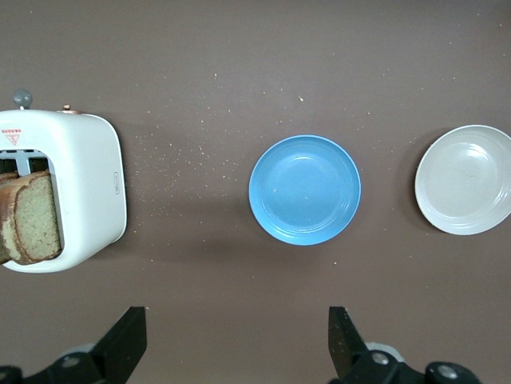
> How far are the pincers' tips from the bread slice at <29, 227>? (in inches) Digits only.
13.1
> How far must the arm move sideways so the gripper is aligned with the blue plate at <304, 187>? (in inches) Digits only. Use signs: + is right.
3.7
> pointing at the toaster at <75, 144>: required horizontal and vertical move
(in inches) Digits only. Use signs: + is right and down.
-9.3, -4.3
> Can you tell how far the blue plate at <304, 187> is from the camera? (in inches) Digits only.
22.2
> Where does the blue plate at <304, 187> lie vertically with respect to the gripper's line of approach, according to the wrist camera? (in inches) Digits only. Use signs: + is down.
-1.6
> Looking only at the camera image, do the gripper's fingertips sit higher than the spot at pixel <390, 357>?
yes
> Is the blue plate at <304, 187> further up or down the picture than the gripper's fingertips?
up
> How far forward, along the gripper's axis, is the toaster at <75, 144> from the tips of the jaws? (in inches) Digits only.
10.2
